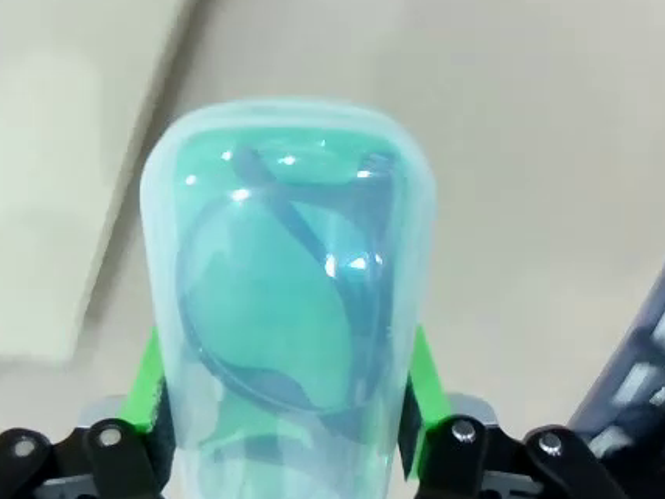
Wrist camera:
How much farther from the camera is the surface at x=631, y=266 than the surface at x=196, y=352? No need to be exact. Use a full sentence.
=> Relative to the camera, the surface at x=631, y=266 is deeper than the surface at x=196, y=352 by 0.22 m.
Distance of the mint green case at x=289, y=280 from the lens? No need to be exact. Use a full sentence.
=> The mint green case at x=289, y=280 lies at roughly 0.12 m from the camera.
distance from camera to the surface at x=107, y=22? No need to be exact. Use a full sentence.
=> From the lens, the surface at x=107, y=22 is about 0.23 m away.
